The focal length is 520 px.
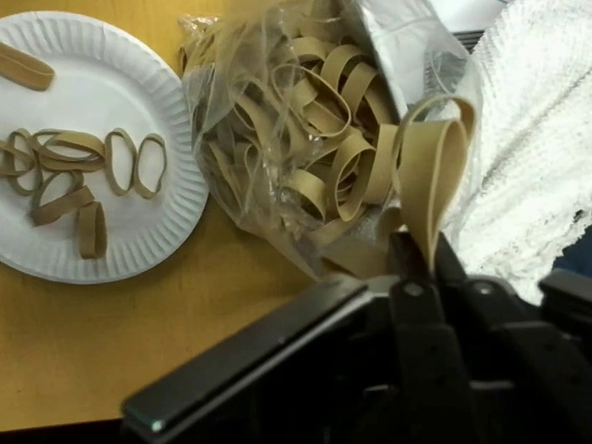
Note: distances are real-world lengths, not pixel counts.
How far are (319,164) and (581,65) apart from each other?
0.678 feet

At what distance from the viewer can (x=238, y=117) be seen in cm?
29.8

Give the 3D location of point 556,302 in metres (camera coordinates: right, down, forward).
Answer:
(0.061, 0.019, 0.119)

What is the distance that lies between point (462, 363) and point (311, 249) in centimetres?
23.8

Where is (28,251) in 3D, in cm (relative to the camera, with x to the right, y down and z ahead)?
(-23.1, 2.5, 47.1)

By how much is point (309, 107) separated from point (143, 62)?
0.631 feet

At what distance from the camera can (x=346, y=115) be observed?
28.4 cm

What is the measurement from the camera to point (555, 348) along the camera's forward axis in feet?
0.312

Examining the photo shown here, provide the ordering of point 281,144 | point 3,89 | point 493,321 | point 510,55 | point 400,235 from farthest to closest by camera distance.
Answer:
point 3,89, point 510,55, point 281,144, point 400,235, point 493,321

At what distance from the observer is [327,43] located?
28.7cm

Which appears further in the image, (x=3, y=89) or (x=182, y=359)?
(x=182, y=359)

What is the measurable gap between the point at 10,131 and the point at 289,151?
0.274m

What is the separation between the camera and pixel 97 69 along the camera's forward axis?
0.424 m

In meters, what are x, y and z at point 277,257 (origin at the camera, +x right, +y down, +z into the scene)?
(-0.016, 0.034, 0.492)

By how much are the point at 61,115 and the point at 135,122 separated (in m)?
0.059

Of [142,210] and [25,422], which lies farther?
[25,422]

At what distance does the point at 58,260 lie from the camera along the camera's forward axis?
0.475m

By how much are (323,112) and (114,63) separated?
21.7cm

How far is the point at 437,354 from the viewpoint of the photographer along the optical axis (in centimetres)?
9.5

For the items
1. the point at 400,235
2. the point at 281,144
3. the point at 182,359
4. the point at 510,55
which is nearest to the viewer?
the point at 400,235

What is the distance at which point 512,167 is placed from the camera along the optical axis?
0.324m

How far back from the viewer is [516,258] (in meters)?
0.319

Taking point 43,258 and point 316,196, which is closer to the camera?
point 316,196
